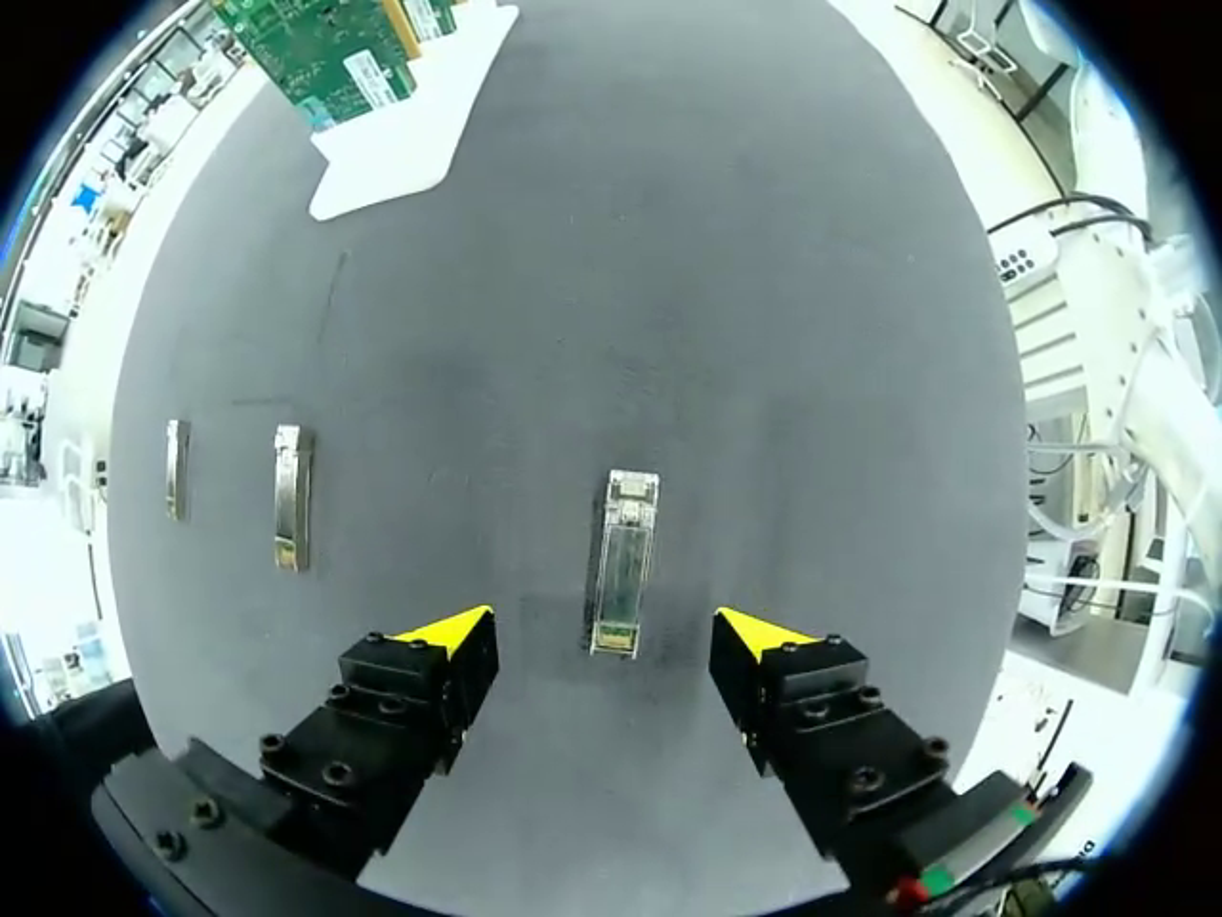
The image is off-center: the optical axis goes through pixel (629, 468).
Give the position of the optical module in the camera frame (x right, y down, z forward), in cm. (0.3, 2.5, 12.2)
